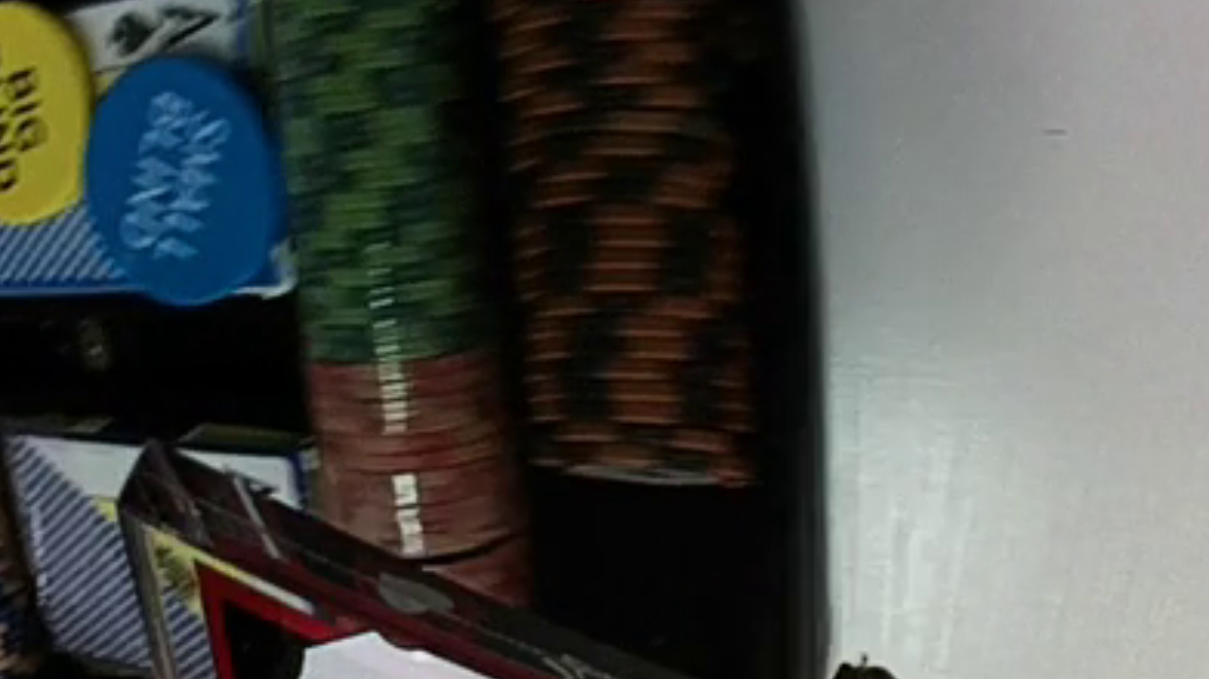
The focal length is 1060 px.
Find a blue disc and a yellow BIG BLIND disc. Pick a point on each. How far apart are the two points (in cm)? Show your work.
Blue disc: at (186, 202), depth ≈ 20.4 cm
Yellow BIG BLIND disc: at (16, 91), depth ≈ 21.7 cm
Offset in the image plane ≈ 5.1 cm
Depth offset = 21.7 − 20.4 = 1.3 cm
Straight-line distance = √(offset in the image plane² + depth offset²) = √(5.1² + 1.3²) = 5.3 cm
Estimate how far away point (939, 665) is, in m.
0.202
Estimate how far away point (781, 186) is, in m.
0.168
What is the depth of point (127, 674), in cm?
23.9
